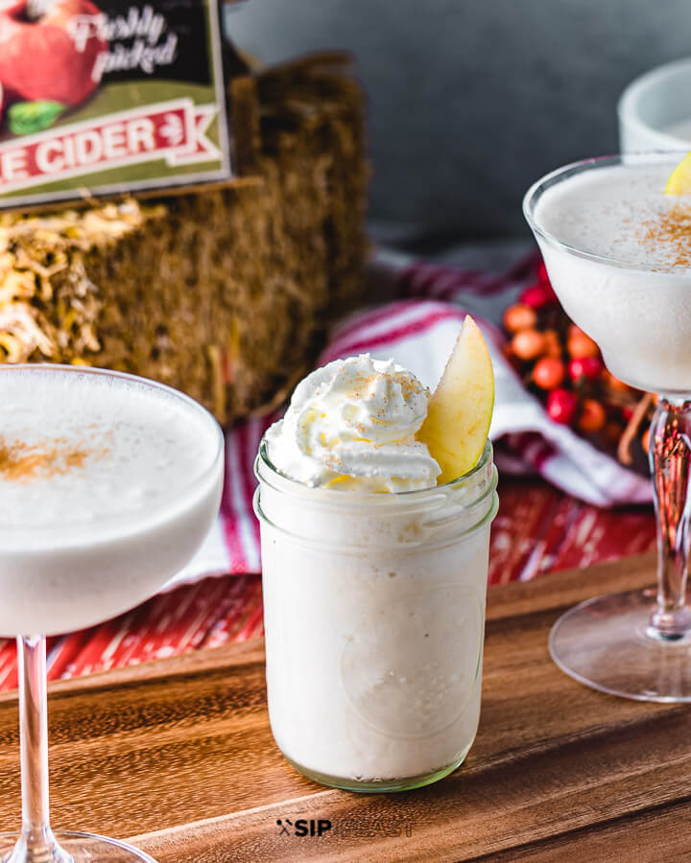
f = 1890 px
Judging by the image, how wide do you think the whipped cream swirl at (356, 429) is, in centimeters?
Roughly 4.6 centimeters.

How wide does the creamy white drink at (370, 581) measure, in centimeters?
6.6 centimeters

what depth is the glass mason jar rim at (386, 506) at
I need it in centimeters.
Estimated at 55.3 centimeters.

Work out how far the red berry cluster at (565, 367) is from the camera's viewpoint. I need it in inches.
33.3 inches or so.

